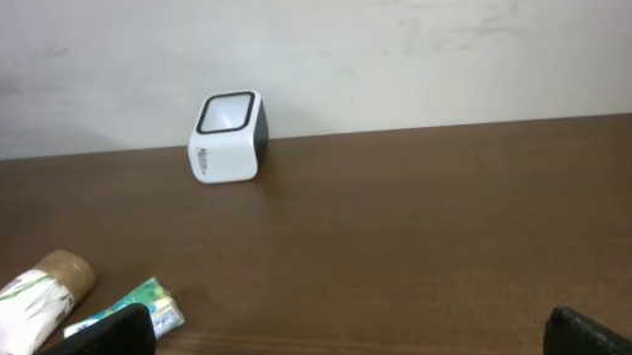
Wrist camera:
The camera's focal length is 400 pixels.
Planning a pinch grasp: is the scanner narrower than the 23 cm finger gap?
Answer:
Yep.
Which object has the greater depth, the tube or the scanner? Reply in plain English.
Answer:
My answer is the scanner.
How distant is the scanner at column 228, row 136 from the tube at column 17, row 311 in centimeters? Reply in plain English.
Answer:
Best guess: 28.6 cm.
